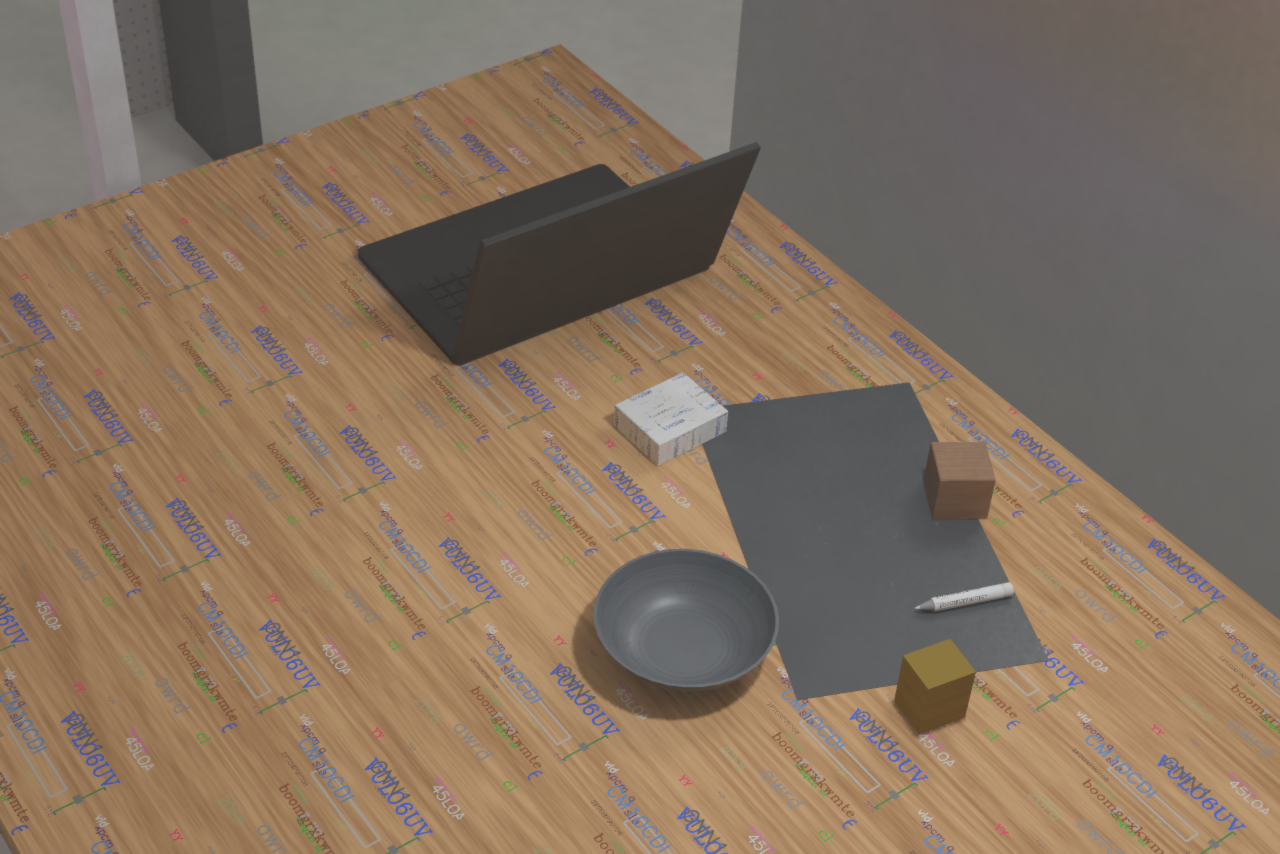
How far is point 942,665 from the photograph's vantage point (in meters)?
1.656

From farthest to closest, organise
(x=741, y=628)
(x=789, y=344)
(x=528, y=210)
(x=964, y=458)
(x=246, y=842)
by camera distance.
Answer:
1. (x=528, y=210)
2. (x=789, y=344)
3. (x=964, y=458)
4. (x=741, y=628)
5. (x=246, y=842)

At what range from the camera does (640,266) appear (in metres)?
2.046

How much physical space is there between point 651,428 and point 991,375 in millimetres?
750

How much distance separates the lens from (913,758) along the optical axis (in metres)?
1.656

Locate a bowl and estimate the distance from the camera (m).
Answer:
(686,619), 1.757 m

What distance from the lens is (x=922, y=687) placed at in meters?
1.645

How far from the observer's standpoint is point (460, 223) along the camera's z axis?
216.8 centimetres

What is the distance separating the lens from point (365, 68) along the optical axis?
4139 millimetres

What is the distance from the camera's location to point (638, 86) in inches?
162.66

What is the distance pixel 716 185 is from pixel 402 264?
362 mm

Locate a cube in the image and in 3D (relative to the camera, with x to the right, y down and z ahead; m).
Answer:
(959, 480), at (0.300, 0.050, 1.835)

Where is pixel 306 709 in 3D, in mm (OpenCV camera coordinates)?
(-285, 241, 1668)

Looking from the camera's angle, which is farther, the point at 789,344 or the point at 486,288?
the point at 789,344

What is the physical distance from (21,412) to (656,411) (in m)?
0.627

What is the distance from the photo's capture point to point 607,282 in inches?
80.11

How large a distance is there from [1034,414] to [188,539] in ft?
3.718

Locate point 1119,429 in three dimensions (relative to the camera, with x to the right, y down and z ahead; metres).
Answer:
(0.575, 0.003, 2.344)

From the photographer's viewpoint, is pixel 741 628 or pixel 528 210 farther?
pixel 528 210
